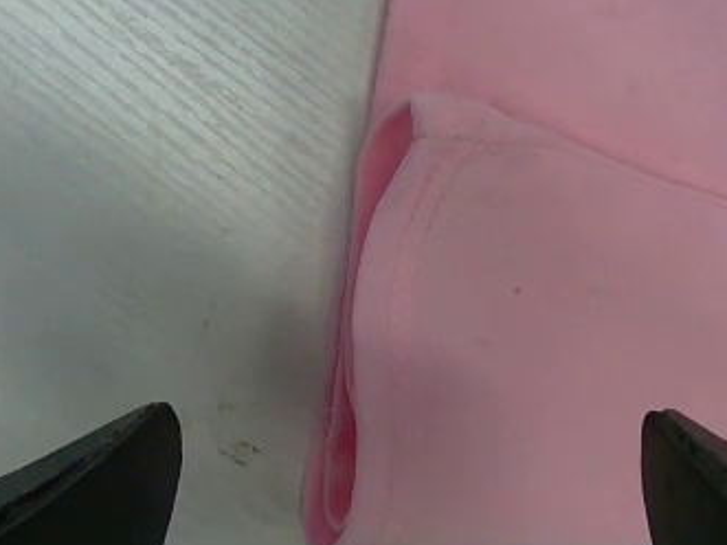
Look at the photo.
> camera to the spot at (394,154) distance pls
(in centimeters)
Approximately 20.8 centimeters.
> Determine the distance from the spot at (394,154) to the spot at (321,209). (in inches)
Looks like 0.9 inches.
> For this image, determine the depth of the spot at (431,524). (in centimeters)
Roughly 22.5 centimeters.
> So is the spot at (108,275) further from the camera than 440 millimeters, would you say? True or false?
False.
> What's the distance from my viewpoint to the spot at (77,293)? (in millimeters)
I'd say 191 millimeters.
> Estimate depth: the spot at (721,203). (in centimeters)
Approximately 23.9 centimeters.
